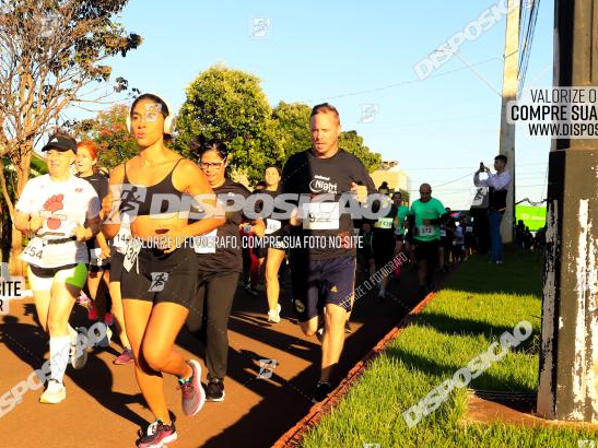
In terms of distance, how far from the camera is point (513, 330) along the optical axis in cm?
883

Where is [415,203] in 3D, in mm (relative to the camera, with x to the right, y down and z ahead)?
(2046, -354, 14559)

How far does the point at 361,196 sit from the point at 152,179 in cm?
210

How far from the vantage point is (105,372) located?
789cm

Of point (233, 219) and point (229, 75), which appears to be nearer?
point (233, 219)

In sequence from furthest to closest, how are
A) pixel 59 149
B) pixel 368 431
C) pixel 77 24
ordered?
pixel 77 24, pixel 59 149, pixel 368 431

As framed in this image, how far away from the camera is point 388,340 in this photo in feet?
27.6

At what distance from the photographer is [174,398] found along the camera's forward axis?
676 centimetres

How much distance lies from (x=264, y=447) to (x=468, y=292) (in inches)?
351

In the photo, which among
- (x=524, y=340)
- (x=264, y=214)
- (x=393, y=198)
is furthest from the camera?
(x=393, y=198)

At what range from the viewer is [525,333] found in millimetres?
8586

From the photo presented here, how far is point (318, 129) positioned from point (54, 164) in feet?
7.19

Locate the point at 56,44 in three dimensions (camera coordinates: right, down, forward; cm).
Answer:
(-619, -459, 2076)

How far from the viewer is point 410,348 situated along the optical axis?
7.66 meters

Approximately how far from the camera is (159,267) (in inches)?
202

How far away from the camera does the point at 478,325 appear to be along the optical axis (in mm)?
9393

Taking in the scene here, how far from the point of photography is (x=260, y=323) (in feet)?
37.3

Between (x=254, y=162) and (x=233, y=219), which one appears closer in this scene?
(x=233, y=219)

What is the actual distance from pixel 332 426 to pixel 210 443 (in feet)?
3.20

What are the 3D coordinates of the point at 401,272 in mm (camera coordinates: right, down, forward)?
(2888, 1372, 23379)

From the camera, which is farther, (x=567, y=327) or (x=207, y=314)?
(x=207, y=314)

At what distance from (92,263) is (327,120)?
11.7 ft

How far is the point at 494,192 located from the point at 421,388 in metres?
14.4
